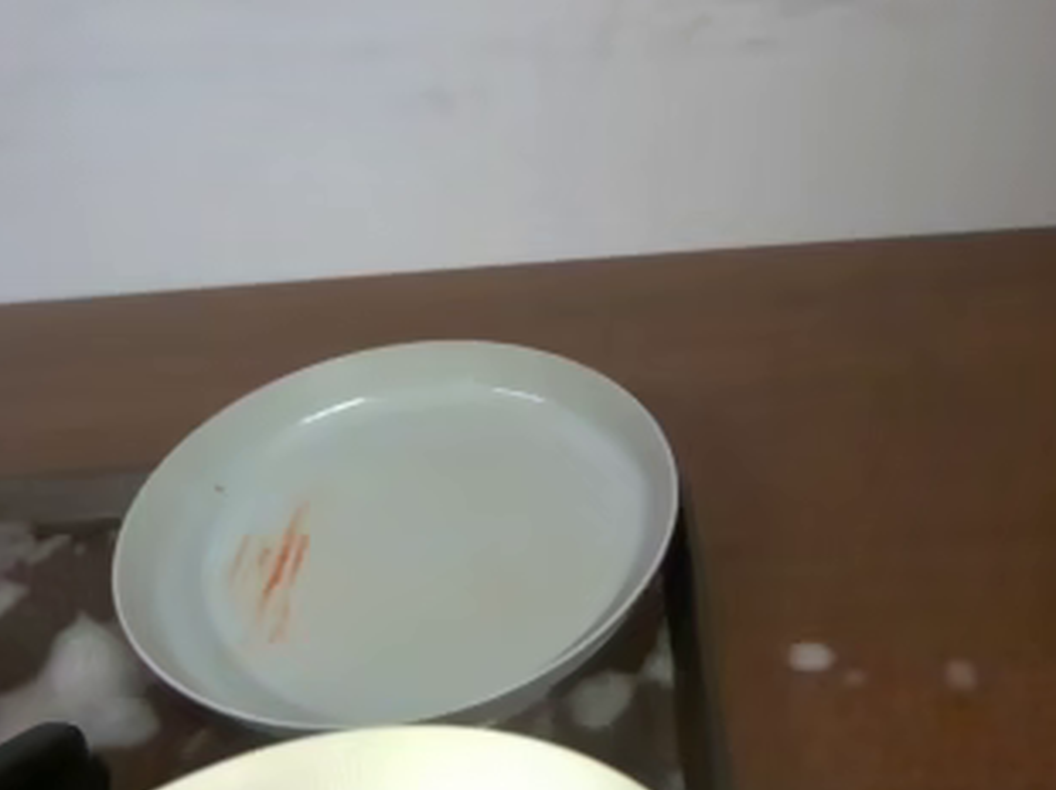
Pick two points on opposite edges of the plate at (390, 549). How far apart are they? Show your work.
True size ≈ 18.4 cm
Opposite edges: (119, 552), (673, 519)
Apparent size = sqrt((673 - 119)^2 + (552 - 519)^2) = 555 px
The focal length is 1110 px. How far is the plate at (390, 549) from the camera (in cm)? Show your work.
Depth = focal length * true size / apparent size = 1110 * 18.4 / 555 = 36.8 cm
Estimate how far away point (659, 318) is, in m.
0.555
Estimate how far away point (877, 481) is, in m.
0.422
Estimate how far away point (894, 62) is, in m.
0.580
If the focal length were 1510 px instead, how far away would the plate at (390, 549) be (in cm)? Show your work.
Depth = focal length * true size / apparent size = 1510 * 18.4 / 555 = 50.1 cm
